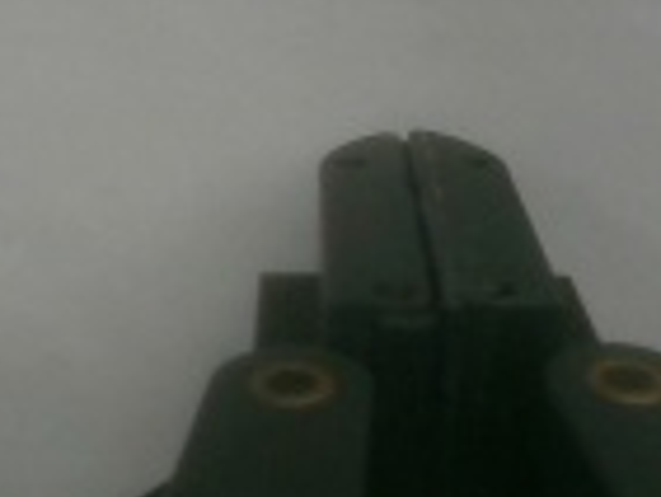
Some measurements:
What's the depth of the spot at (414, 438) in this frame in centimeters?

7.7 cm.

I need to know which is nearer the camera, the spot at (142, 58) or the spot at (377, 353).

The spot at (377, 353).

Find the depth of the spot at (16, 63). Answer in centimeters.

11.5 cm.

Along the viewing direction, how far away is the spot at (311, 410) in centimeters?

6.8 cm.

